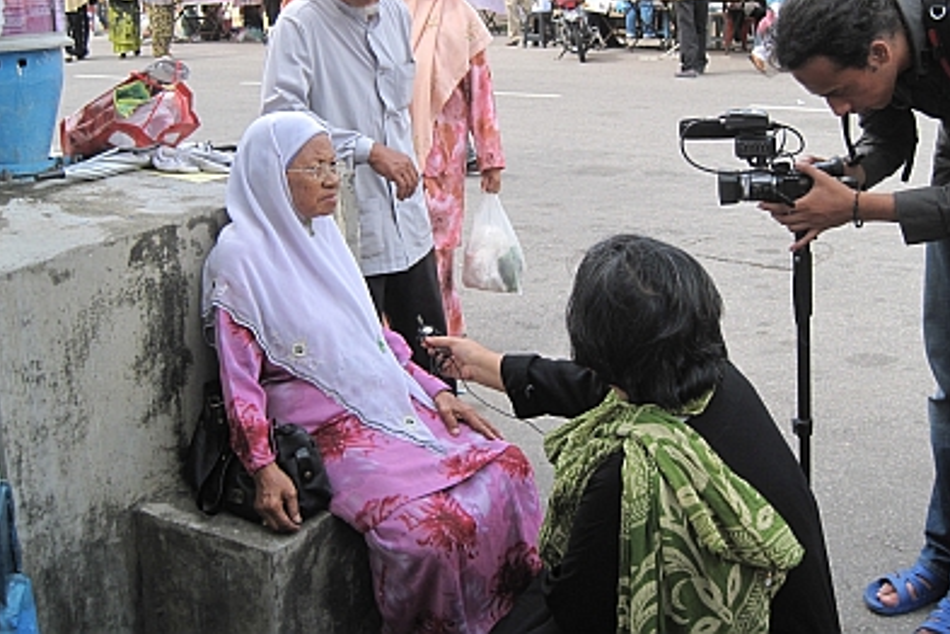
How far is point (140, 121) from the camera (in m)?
3.428
